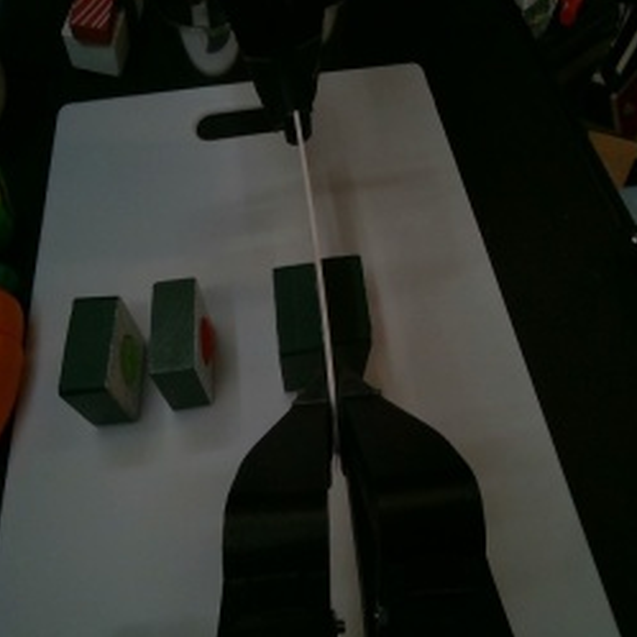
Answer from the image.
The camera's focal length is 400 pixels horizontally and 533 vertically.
how far point (610, 469) from the dark green sushi roll seen at (300, 313)
[a] 111 mm
[b] 411 mm
[c] 266 mm
[d] 172 mm
[d]
Estimate the camera's range to point (523, 431).
[a] 32 mm
[b] 60 mm
[c] 112 mm
[d] 210 mm
[d]
Is the white cutting board seen at (482, 269) set back farther from the camera than the dark green sushi roll seen at (300, 313)?
[a] No
[b] Yes
[b]
Estimate the camera's range to point (610, 469).
[a] 204 mm
[b] 396 mm
[a]
Straight-line distance, point (57, 443) to the white cutting board seen at (482, 269)?
[a] 155 mm
[b] 248 mm
[b]
